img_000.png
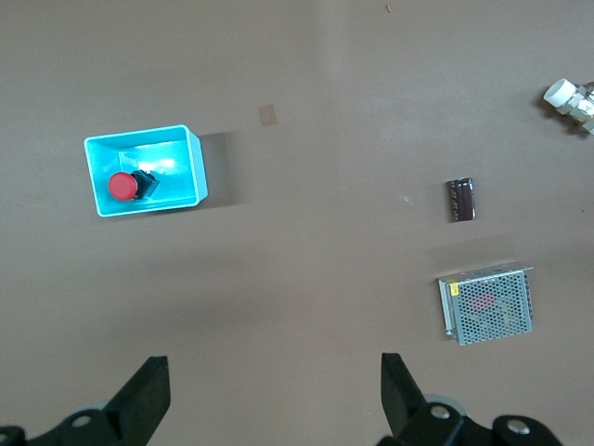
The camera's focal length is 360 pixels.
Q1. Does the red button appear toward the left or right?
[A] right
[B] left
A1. [B]

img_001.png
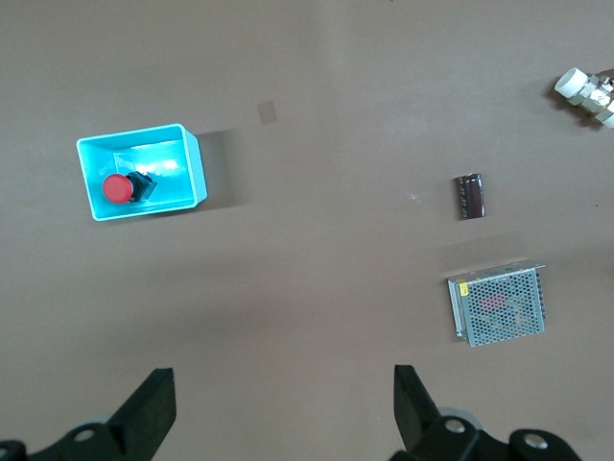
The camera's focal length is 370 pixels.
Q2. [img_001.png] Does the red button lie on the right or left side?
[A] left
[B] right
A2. [A]

